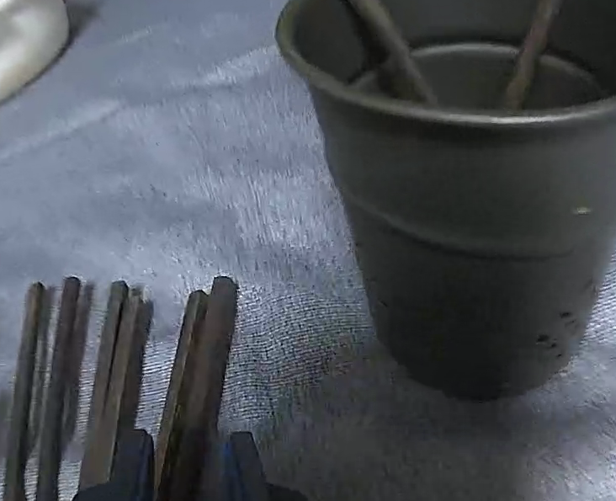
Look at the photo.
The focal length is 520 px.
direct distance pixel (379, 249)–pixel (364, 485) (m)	0.07
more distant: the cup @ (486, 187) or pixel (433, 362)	pixel (433, 362)
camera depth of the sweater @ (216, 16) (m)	Not visible.
